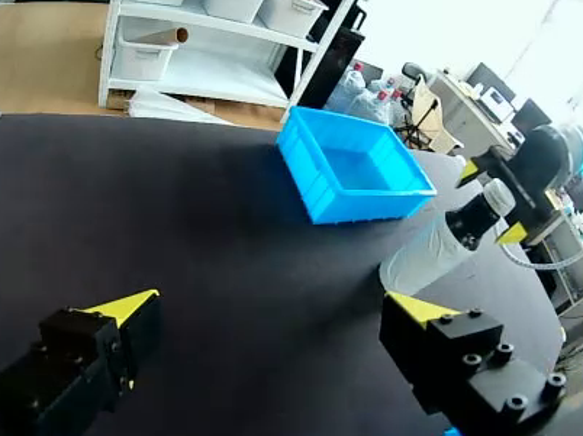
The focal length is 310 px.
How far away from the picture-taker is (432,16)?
6.226ft

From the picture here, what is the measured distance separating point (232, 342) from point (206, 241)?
0.373ft

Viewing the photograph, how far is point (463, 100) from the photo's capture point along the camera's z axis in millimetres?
2208

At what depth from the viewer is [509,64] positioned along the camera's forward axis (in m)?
2.48

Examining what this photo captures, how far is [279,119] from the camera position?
1848 millimetres

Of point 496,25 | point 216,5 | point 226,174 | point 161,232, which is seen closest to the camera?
point 161,232

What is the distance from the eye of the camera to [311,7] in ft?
4.09

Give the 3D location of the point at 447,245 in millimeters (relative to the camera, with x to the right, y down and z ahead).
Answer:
(176, 35, 314)

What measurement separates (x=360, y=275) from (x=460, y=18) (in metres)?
2.75

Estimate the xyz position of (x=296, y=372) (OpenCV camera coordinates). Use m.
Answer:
(0.007, 0.156, 0.278)

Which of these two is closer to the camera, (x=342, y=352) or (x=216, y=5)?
(x=342, y=352)

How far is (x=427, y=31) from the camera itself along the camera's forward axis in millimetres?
2017

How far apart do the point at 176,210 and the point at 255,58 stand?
1.81 metres

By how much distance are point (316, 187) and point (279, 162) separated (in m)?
0.09

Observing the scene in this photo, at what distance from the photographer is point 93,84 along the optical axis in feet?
4.33

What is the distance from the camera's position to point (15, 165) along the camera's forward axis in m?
0.24

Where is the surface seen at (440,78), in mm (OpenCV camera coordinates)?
(1397, -1231, 2360)

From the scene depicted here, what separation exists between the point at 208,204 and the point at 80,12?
106.55 inches

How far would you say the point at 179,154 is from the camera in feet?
1.23

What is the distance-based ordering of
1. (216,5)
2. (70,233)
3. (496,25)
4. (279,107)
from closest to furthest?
1. (70,233)
2. (216,5)
3. (279,107)
4. (496,25)

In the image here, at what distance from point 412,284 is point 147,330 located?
13.83 inches

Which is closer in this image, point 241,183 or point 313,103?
point 241,183

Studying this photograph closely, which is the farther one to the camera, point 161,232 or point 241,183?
point 241,183
